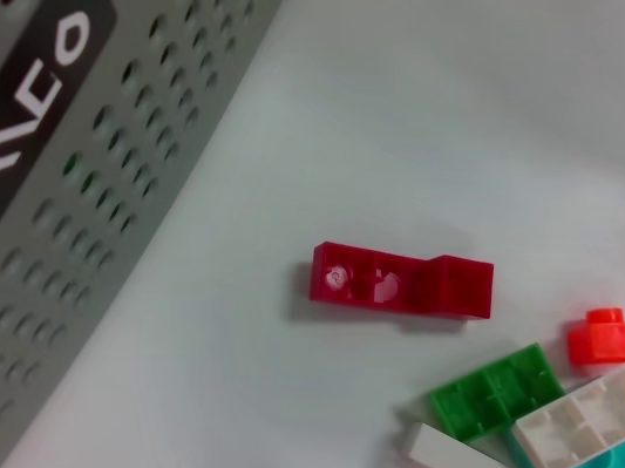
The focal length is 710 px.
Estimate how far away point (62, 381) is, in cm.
20.1
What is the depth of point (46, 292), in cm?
15.2
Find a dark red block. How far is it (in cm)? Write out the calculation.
Location: (446, 286)
Edges: (311, 271), (490, 292)
Apparent span = sqrt((490 - 311)**2 + (292 - 271)**2) = 180 px
Real span ~ 4.9 cm
Depth = focal length * real span / apparent span = 710 * 4.9 / 180 = 19.3 cm
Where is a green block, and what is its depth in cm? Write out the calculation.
Location: (474, 407)
Edges: (442, 423), (550, 370)
Apparent span = sqrt((550 - 442)**2 + (423 - 370)**2) = 120 px
Real span ~ 3.2 cm
Depth = focal length * real span / apparent span = 710 * 3.2 / 120 = 18.9 cm
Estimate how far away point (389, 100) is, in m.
0.213
